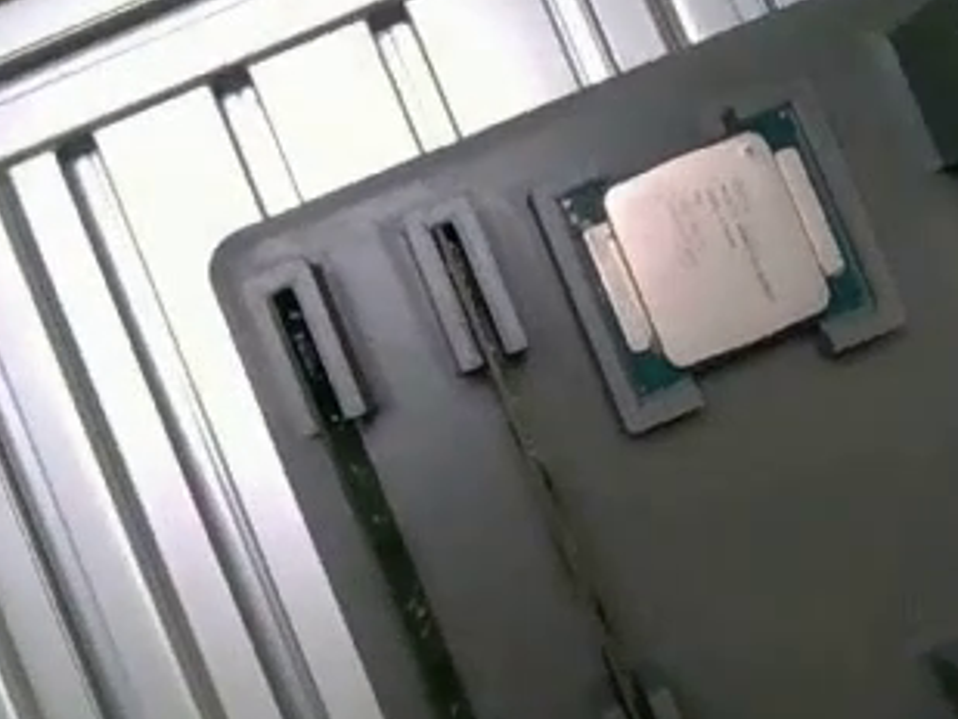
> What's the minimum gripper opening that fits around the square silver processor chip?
3.8cm
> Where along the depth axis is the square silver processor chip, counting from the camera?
25.9cm
